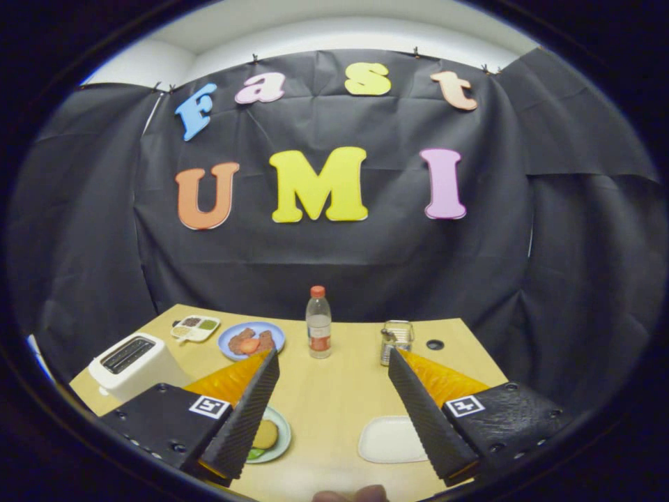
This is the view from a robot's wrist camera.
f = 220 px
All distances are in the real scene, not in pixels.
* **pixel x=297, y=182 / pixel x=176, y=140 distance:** 0.721 metres
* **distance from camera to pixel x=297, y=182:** 0.805 metres
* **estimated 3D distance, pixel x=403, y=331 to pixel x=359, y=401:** 0.239 metres
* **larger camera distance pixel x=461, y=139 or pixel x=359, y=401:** Pixel x=461, y=139
